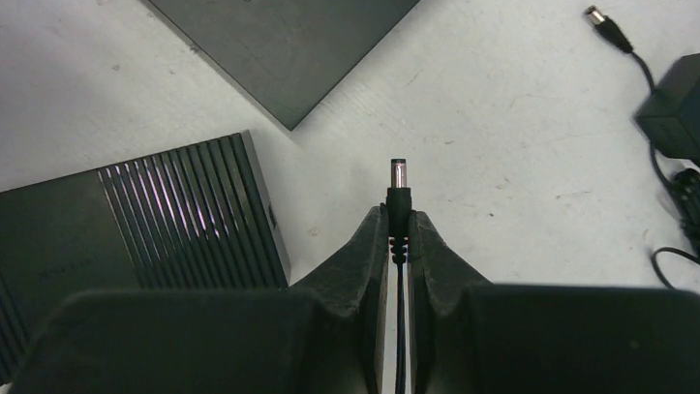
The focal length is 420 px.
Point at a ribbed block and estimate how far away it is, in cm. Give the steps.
Position in the image: (185, 201)
Edge pixels: (126, 244), (265, 208)
Apparent size = sqrt((265 - 126)**2 + (244 - 208)**2) = 144 px
Real size ~ 5.0 cm
Distance from the camera = focal length * real size / apparent size = 420 * 5.0 / 144 = 14.6 cm
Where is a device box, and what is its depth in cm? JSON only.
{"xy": [157, 222], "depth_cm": 15.3}
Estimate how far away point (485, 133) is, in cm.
21.3
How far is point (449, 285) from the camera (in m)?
0.082
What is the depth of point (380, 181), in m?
0.201
